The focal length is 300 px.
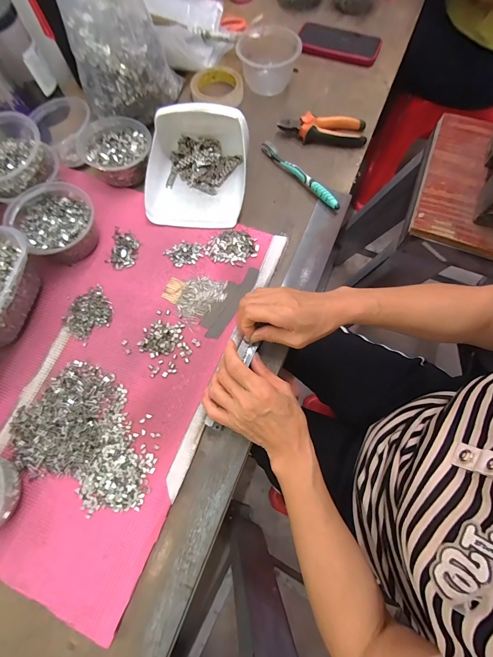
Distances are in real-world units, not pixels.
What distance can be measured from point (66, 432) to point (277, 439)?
0.258 m

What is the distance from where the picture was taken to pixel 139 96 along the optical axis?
0.476 meters

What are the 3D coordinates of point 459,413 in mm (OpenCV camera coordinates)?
(218, 87, 304)

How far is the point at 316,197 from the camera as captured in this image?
488 mm

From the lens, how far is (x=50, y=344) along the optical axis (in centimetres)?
41.4

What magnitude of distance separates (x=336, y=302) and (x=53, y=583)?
0.440m

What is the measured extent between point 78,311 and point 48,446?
177 mm

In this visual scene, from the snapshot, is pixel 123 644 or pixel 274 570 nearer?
pixel 123 644

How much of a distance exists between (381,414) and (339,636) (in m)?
0.322

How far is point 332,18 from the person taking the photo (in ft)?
2.142

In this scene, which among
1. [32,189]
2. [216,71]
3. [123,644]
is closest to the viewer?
[123,644]

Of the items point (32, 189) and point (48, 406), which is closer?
point (48, 406)

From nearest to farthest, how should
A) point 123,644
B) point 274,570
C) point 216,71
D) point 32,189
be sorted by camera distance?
point 123,644 → point 32,189 → point 216,71 → point 274,570

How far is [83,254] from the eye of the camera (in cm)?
44.0

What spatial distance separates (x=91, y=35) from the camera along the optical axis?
1.411 ft

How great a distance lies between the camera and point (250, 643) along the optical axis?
512 mm

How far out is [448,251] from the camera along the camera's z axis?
20.80 inches

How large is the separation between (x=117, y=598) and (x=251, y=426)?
22.6cm

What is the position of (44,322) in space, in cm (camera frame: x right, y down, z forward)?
(-28.7, -0.8, 42.1)

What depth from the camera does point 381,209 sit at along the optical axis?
869mm

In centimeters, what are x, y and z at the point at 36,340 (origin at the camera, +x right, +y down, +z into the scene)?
(-29.3, 1.6, 41.5)

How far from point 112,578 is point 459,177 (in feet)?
2.608

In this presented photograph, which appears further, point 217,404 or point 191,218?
point 191,218
